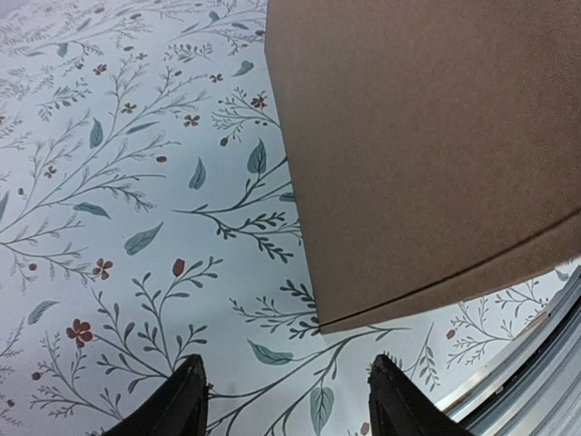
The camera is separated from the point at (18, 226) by 0.180 m.
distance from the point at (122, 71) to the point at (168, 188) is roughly 0.153 m
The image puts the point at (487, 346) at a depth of 0.184 m.
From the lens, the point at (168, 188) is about 0.208 m away.
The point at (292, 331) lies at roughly 0.179 m from the camera.
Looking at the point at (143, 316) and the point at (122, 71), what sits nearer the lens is the point at (143, 316).
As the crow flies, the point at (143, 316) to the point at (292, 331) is 0.093 m.
